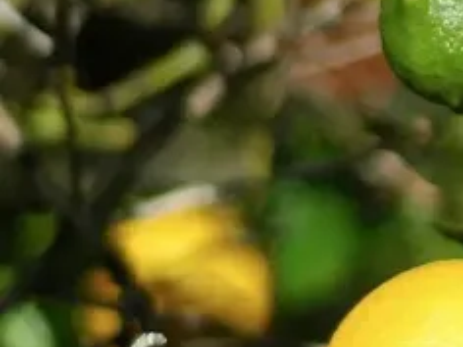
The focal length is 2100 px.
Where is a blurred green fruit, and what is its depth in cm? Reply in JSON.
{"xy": [312, 246], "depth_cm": 72.5}
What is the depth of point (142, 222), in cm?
73.3
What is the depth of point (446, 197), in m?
0.70
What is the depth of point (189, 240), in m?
0.72
